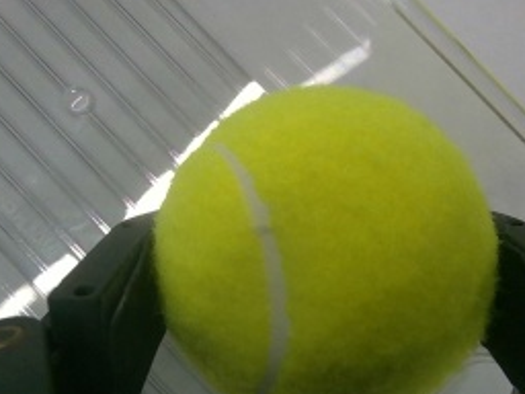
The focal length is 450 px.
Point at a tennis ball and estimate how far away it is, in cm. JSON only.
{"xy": [325, 234], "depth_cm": 6.7}
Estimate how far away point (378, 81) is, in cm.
15.6
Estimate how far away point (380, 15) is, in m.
0.16
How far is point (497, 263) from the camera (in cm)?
8.1
